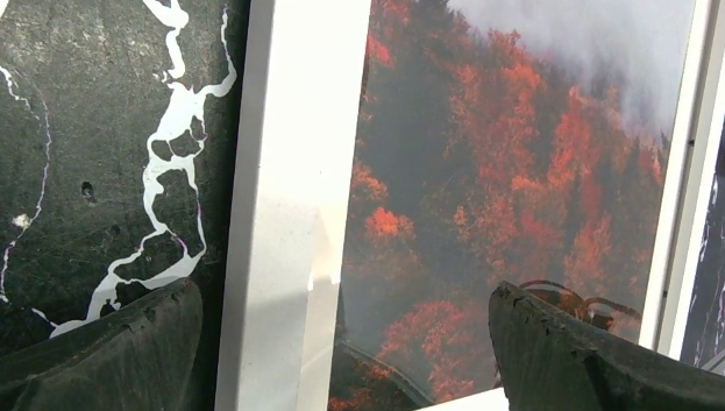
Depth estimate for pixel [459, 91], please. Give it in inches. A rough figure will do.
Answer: I'd estimate 8 inches.
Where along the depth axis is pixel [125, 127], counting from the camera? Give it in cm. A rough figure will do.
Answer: 13 centimetres from the camera.
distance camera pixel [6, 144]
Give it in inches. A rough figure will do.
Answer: Estimated at 4 inches.
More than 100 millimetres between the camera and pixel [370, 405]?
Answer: yes
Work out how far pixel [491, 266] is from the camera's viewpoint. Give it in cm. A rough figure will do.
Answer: Maybe 24 centimetres.
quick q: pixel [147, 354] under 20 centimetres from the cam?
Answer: yes
